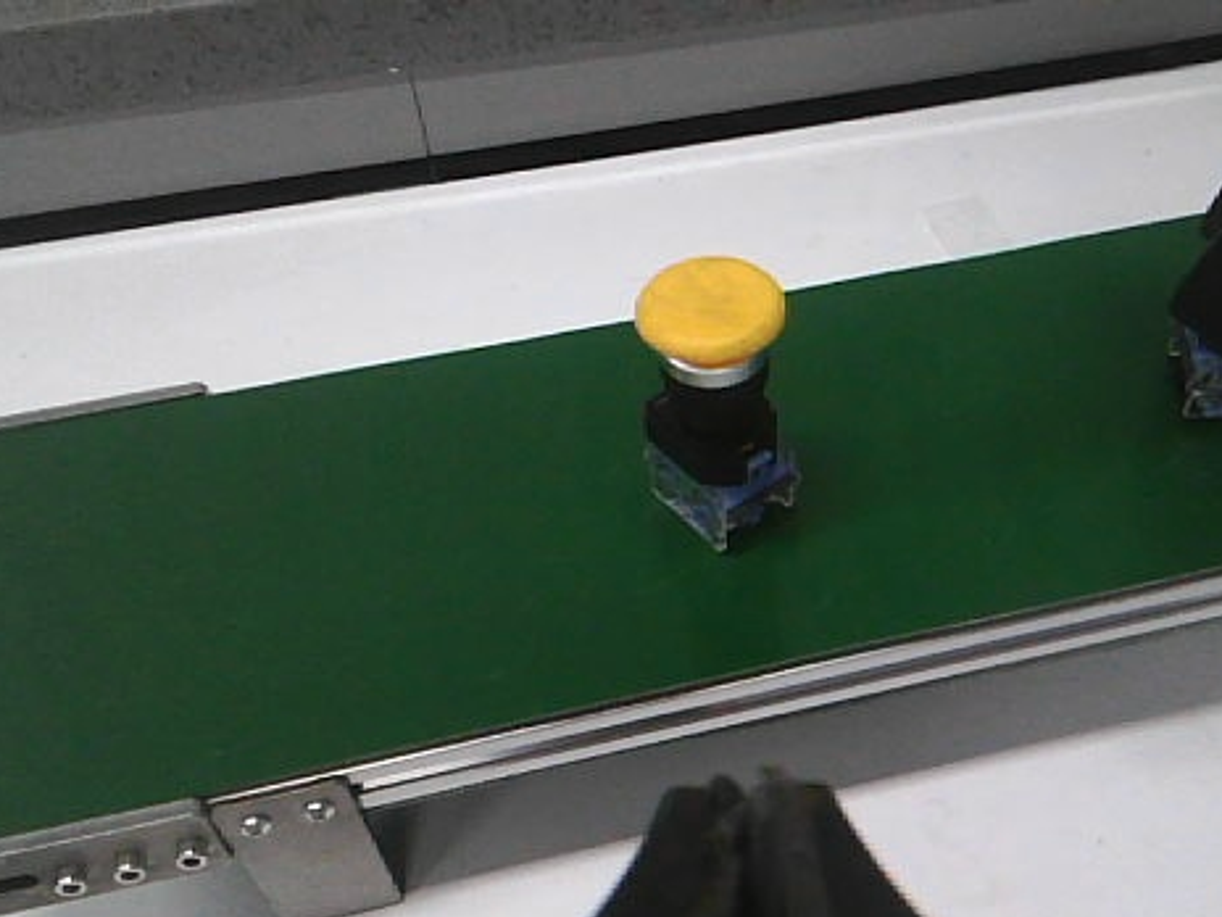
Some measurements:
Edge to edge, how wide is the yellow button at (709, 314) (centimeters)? Close to 3.6 centimeters.
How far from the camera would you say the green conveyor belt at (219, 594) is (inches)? The green conveyor belt at (219, 594) sits about 14.2 inches away.
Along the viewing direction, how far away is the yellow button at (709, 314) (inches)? 12.0 inches.
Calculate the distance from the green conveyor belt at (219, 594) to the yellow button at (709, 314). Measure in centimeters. 16.3 centimeters or so.
